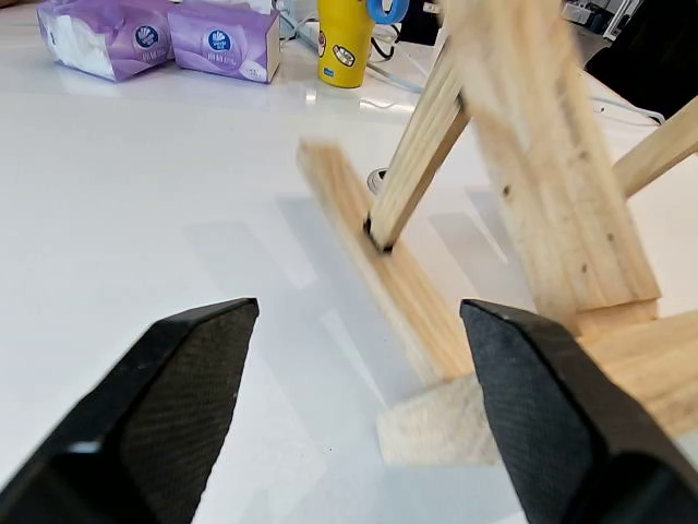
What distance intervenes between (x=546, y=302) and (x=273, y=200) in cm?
24.4

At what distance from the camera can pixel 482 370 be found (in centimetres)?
8.6

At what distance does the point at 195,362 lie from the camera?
68 millimetres

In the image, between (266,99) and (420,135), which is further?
(266,99)

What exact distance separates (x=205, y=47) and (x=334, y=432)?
1.575ft

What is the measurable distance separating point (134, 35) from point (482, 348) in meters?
0.528

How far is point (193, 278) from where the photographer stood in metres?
0.225

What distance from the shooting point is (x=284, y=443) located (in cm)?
16.3

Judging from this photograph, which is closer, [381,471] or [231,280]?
[381,471]

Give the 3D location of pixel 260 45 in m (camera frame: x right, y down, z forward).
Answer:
(-0.121, -0.304, 0.417)

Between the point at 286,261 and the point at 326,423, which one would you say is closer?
the point at 326,423

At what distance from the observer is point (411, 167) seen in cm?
16.3

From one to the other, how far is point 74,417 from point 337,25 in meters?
0.515

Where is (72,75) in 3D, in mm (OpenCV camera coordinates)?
(-331, -245, 380)

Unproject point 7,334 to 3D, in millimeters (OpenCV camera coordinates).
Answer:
(-196, 27, 183)

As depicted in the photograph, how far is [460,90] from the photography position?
12.9cm

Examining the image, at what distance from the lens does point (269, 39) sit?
419 millimetres

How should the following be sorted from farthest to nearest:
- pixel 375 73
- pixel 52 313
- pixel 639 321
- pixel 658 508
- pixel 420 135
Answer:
pixel 375 73, pixel 52 313, pixel 420 135, pixel 639 321, pixel 658 508

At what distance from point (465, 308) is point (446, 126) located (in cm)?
8.6

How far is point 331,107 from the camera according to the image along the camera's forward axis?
44.4 centimetres

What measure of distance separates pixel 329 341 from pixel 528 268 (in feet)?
0.406

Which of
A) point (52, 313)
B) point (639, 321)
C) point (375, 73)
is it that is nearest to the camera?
point (639, 321)

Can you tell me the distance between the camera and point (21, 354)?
0.583 ft
